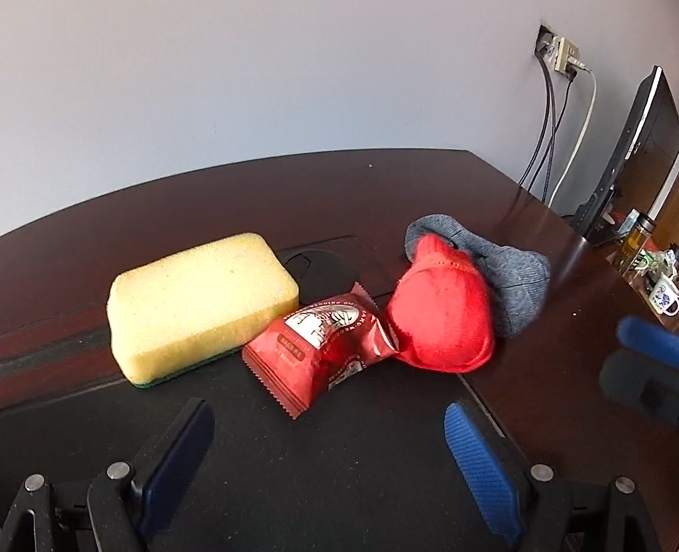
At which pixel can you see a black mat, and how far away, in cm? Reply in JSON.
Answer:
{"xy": [325, 479], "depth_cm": 12.7}

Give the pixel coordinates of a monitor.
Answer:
(641, 142)

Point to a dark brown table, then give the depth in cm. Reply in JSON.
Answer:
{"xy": [432, 185], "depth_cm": 37.1}

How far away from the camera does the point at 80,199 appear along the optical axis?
26.7 centimetres

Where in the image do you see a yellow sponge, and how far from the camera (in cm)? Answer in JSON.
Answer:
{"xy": [201, 303], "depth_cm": 15.6}

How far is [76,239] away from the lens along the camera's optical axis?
226mm

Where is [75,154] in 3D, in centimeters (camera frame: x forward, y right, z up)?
(23.6, -26.2, 13.3)

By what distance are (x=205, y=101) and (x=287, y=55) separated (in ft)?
0.325

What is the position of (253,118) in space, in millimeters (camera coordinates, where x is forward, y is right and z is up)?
(324, -92, 175)

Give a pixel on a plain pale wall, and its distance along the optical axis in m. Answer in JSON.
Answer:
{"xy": [271, 51], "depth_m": 0.281}

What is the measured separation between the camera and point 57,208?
0.254 m

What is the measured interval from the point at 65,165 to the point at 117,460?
0.295 m

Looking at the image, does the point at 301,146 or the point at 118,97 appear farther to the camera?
the point at 301,146

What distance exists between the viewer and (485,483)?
0.069 meters

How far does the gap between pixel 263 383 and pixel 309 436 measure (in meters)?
0.037

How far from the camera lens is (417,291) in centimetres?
16.0

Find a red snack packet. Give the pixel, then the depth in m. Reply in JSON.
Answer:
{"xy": [325, 351], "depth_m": 0.145}

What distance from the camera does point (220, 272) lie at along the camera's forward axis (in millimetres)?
172

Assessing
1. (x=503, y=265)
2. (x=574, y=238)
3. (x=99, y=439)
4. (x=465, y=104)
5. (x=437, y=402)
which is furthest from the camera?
(x=465, y=104)

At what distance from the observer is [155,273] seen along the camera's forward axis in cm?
16.5

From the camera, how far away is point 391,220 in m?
0.295

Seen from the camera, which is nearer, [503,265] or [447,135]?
[503,265]
